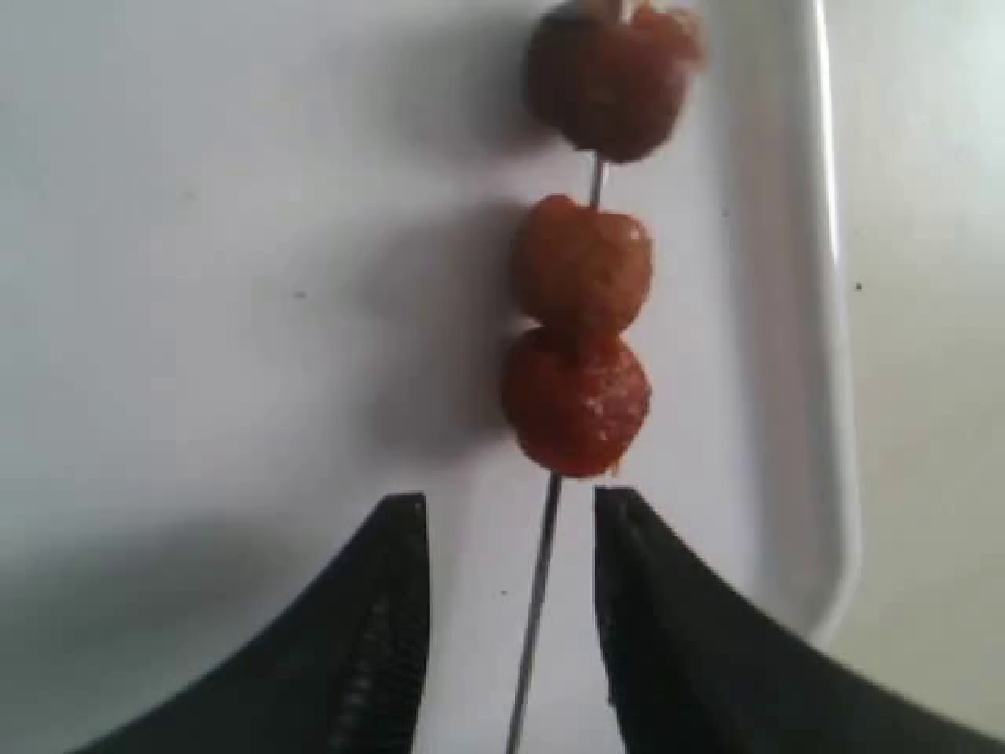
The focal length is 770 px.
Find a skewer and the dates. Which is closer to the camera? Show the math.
Skewer: pixel (539, 591), depth: about 15.5 cm
Dates: pixel (580, 266), depth: about 12.0 cm
Compare the depths: 12.0 < 15.5
Closer to the camera: dates
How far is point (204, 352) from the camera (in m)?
0.12
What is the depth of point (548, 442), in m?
0.13
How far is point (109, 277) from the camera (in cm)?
11.1
